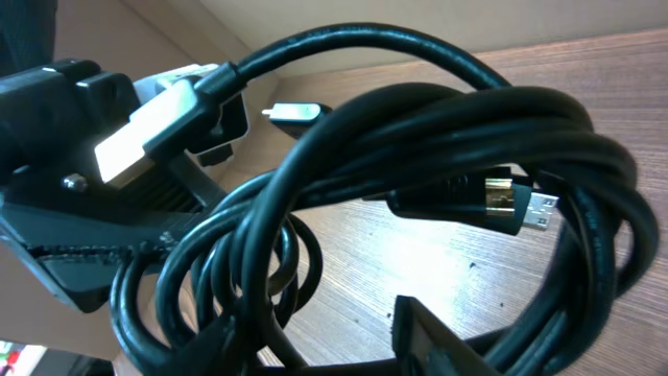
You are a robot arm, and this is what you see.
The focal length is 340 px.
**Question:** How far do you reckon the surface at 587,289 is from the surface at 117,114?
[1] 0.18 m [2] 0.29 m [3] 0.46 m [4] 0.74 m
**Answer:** 1

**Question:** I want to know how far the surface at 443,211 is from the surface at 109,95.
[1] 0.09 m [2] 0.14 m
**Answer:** 2

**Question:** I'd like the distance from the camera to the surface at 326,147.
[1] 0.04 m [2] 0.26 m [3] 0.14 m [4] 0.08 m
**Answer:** 4

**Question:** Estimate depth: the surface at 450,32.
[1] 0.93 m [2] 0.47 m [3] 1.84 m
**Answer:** 2

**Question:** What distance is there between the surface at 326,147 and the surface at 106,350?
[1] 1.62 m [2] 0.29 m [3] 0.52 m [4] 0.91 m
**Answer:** 4

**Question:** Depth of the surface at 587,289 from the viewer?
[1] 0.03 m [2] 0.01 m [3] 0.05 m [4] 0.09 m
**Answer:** 4

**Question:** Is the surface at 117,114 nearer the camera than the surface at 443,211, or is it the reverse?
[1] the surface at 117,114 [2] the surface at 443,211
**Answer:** 2

